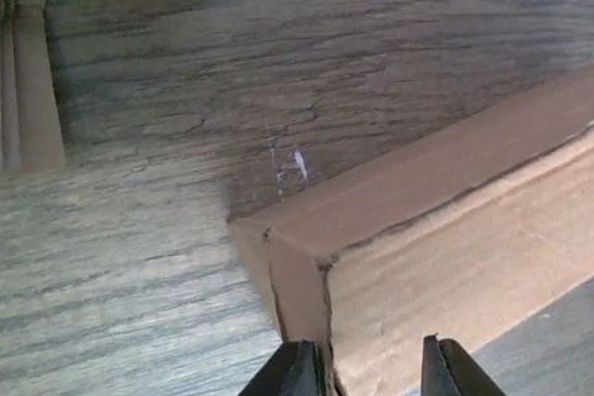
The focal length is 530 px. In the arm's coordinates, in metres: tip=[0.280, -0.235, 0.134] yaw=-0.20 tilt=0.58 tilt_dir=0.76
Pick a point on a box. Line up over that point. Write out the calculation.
Box: pixel (512, 213)
Spot straight below the gripper: (333, 338)
Error right in the picture ~ 0.050 m
Error up in the picture ~ 0.027 m
Picture right, in the arm's axes = (cos(yaw), sin(yaw)) = (cos(-0.20), sin(-0.20)) = (0.980, -0.199)
Picture up, in the arm's axes = (-sin(yaw), cos(yaw)) = (0.199, 0.980)
Move = error right * picture right + error up * picture up = 0.050 * (0.980, -0.199) + 0.027 * (0.199, 0.980) = (0.054, 0.017) m
Target = tip + move = (0.280, -0.235) + (0.054, 0.017) = (0.334, -0.218) m
Length of the move = sqrt(0.054**2 + 0.017**2) = 0.057 m
Lined up before moving (within 0.02 m)? 0.057 >= 0.02, so no
